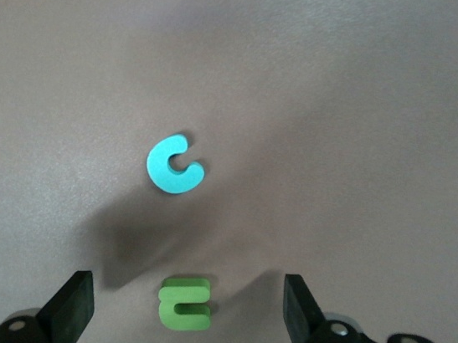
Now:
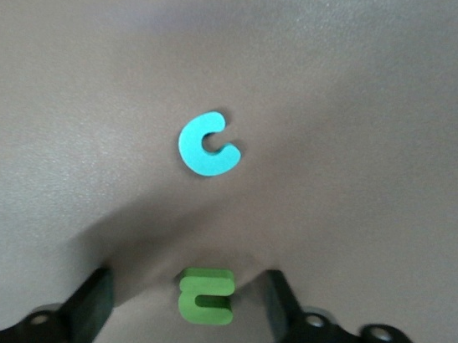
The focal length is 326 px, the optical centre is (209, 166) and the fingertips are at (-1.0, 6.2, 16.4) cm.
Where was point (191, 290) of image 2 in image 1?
[169, 299]
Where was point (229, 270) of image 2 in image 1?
[205, 278]
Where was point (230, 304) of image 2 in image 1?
[209, 311]
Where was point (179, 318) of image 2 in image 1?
[161, 325]
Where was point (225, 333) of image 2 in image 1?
[207, 338]
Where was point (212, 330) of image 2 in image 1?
[193, 336]
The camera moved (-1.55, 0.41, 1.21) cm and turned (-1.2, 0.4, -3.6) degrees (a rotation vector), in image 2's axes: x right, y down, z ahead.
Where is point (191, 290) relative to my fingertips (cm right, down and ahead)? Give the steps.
In image 1: (169, 299)
Lens distortion: small
Without the rotation = (169, 299) rotated by (1.2, -0.4, 3.6) degrees = (159, 288)
Parallax in x = 159 - 191 = -32 px
Pixels from centre = 159 - 209 = -50 px
Depth = (focal length · move right - pixels from centre · move ahead) / parallax = (326 · (-1.55) - (-50) · 1.21) / (-32) = (-505.3 - (-60.5)) / (-32) = -444.8 / (-32) = 13.9 cm
Right of the camera = (x - centre x) · depth / focal length = (191 - 209) · 13.9 / 326 = -0.8 cm
Down from the camera = (y - centre y) · depth / focal length = (290 - 166) · 13.9 / 326 = 5.3 cm
Offset = (right, down, depth) - fingertips = (-0.8, 5.3, 13.9) - (-1.0, 6.2, 16.4) = (0.2, -0.9, -2.5) cm
Between the fingers? maybe
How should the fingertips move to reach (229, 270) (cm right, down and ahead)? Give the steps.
In image 1: (205, 278)
Lens distortion: small
Without the rotation = (205, 278) rotated by (1.2, -0.4, 3.6) degrees = (196, 270)
Parallax in x = 196 - 229 = -33 px
Pixels from centre = 196 - 209 = -13 px
Depth = (focal length · move right - pixels from centre · move ahead) / parallax = (326 · (-1.55) - (-13) · 1.21) / (-33) = (-505.3 - (-15.73)) / (-33) = -489.57 / (-33) = 14.8 cm
Right of the camera = (x - centre x) · depth / focal length = (229 - 209) · 14.8 / 326 = 0.9 cm
Down from the camera = (y - centre y) · depth / focal length = (270 - 166) · 14.8 / 326 = 4.7 cm
Offset = (right, down, depth) - fingertips = (0.9, 4.7, 14.8) - (-1.0, 6.2, 16.4) = (1.9, -1.5, -1.6) cm
Between the fingers? maybe
